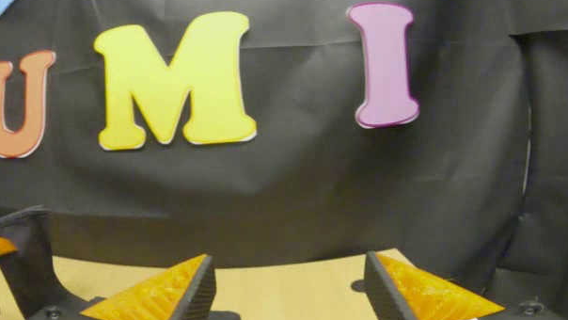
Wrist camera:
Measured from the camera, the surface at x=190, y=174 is twenty-four inches away.
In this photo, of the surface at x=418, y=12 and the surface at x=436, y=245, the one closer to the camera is the surface at x=418, y=12.
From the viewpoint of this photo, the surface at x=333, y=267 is twenty-six inches away.
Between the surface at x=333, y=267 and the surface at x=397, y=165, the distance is twelve inches.
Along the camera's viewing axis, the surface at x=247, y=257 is twenty-six inches out.
